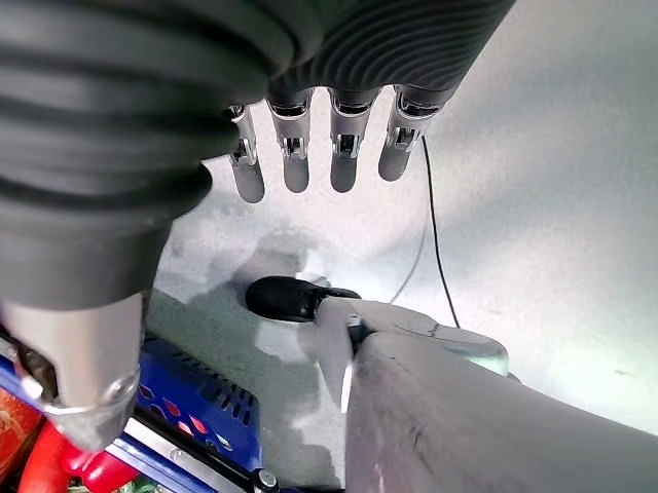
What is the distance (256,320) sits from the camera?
1.757 feet

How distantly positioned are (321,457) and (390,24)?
602 millimetres

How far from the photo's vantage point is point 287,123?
0.141 meters

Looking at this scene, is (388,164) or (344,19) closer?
(344,19)

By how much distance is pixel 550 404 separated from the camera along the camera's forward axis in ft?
0.325

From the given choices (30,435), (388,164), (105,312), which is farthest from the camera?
(30,435)

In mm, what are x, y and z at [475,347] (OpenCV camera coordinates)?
(103, 54, 206)

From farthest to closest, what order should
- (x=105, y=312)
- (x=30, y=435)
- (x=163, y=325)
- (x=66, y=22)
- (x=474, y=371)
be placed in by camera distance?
(x=163, y=325), (x=30, y=435), (x=474, y=371), (x=105, y=312), (x=66, y=22)

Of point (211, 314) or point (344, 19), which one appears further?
point (211, 314)

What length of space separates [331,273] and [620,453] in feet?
1.499

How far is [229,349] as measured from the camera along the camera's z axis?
1.742ft

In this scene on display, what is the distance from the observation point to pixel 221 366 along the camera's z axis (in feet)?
1.738

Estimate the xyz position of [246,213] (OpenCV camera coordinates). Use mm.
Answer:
(-111, -81, 537)

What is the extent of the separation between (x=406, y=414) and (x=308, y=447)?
0.502m

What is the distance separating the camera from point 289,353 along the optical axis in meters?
0.538

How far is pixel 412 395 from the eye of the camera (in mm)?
111

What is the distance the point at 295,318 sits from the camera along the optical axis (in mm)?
493

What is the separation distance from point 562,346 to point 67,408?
27.40 inches

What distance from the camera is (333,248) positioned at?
0.544 metres

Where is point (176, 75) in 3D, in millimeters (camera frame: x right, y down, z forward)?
(-17, -23, 41)

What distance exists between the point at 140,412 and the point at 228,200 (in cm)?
37.2

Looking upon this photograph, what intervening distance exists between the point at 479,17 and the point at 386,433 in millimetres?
119
